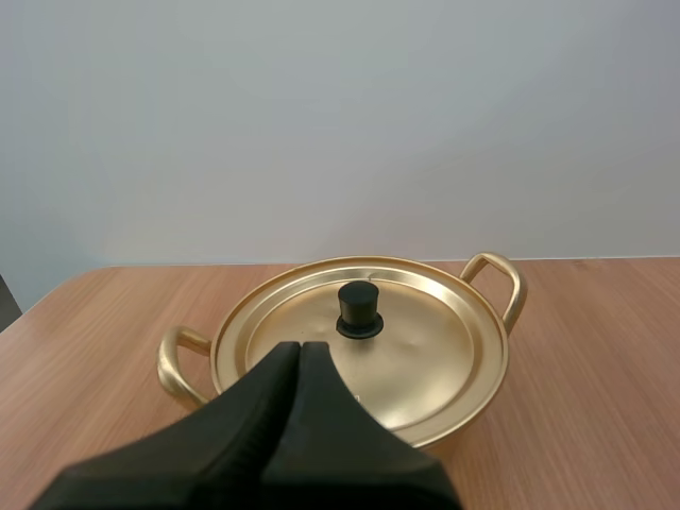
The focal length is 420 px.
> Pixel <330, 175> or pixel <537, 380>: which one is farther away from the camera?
pixel <330, 175>
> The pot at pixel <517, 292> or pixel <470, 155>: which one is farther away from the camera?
pixel <470, 155>
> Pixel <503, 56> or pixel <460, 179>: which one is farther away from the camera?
pixel <460, 179>
